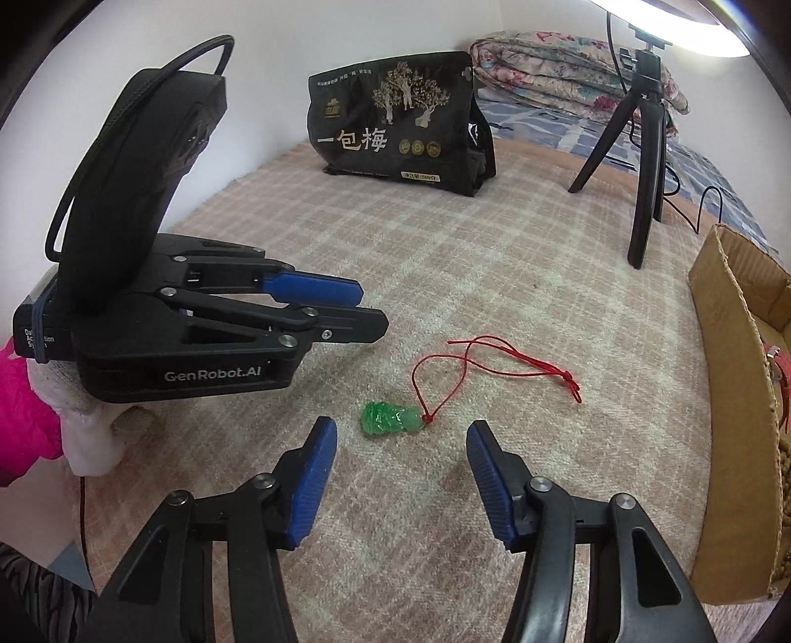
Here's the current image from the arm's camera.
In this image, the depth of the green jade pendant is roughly 143 mm.
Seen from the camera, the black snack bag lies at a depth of 245 mm.
